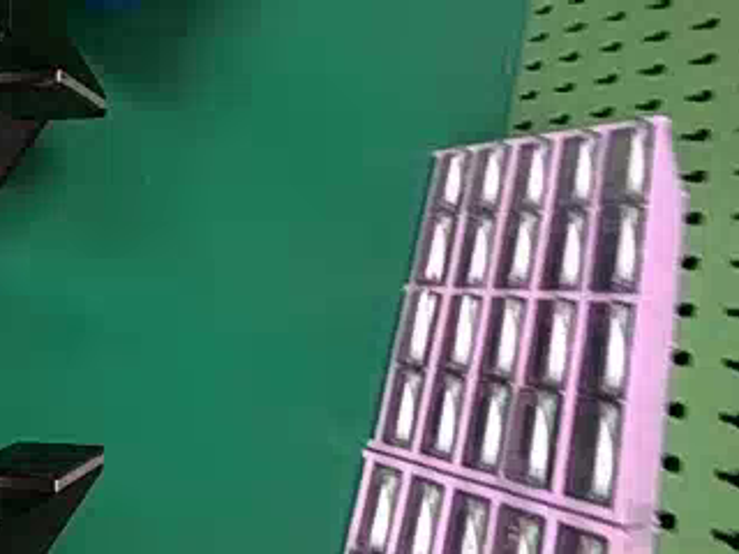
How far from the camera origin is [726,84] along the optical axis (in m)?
0.564

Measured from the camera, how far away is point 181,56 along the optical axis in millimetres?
338

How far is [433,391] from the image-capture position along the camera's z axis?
1.533ft

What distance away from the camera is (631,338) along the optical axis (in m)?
0.386

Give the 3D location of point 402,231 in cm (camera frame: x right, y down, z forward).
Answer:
(3.4, -4.7, 52.6)

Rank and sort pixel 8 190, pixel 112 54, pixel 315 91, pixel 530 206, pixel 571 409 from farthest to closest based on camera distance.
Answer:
pixel 530 206 → pixel 315 91 → pixel 571 409 → pixel 112 54 → pixel 8 190

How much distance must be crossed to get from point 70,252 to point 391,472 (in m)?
0.329

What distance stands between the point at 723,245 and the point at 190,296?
0.505 m

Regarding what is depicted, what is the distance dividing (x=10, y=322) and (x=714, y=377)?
56.3 cm

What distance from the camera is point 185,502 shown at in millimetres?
336

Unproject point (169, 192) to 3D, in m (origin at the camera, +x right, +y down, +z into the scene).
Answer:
(-0.136, -0.058, 0.332)

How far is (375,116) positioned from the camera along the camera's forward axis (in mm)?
493

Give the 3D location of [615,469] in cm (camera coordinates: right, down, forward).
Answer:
(17.5, 13.8, 36.5)

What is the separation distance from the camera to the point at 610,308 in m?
0.399

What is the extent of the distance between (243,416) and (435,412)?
180 mm

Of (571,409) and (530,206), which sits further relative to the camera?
(530,206)

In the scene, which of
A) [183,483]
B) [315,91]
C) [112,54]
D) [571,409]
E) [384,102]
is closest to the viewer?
[112,54]

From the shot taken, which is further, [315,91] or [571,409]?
[315,91]

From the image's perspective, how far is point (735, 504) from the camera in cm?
43.6

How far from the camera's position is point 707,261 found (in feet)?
1.684

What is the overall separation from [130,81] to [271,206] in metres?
0.134

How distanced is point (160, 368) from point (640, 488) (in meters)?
0.380

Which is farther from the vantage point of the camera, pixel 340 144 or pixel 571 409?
pixel 340 144
